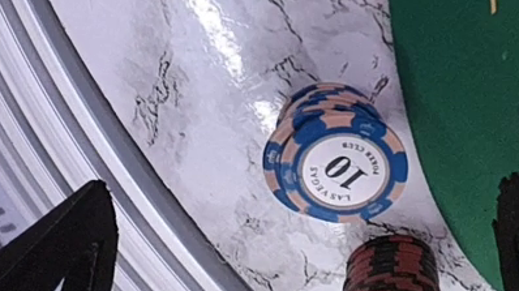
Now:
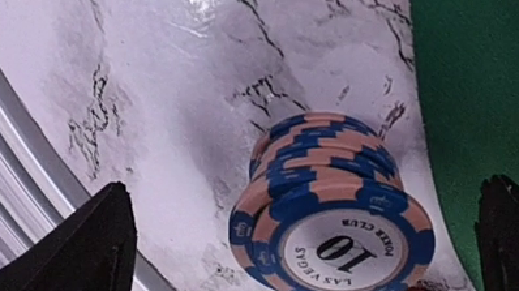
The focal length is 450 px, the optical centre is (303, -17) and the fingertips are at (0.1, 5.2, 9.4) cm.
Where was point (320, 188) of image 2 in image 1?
[327, 118]
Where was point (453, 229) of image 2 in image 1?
[430, 178]
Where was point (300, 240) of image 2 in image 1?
[314, 160]
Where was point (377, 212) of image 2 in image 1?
[365, 136]
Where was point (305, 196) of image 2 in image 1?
[317, 124]
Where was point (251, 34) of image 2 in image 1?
[279, 26]
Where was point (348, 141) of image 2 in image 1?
[347, 97]
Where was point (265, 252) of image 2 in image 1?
[289, 171]
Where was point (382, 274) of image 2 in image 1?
[372, 191]
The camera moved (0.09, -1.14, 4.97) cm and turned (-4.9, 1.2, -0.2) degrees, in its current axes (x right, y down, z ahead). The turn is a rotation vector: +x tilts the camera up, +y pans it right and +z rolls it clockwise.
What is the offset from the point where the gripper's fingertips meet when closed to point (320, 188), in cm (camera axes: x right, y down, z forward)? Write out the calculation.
Match in image 1: (327, 118)
Lens distortion: too large to triangulate
Estimated depth ≈ 8.2 cm
Right of the camera ≈ 0.3 cm
Down from the camera ≈ 4.0 cm
Offset = (right, down, depth) - fingertips = (0.3, 4.0, 8.2) - (0.1, 5.2, 9.4) = (0.2, -1.2, -1.2) cm
Between the fingers? maybe
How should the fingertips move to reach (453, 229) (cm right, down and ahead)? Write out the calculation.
Match in image 1: (430, 178)
Lens distortion: too large to triangulate
Estimated depth ≈ 11.6 cm
Right of the camera ≈ 4.5 cm
Down from the camera ≈ 7.3 cm
Offset = (right, down, depth) - fingertips = (4.5, 7.3, 11.6) - (0.1, 5.2, 9.4) = (4.4, 2.1, 2.2) cm
Between the fingers? no
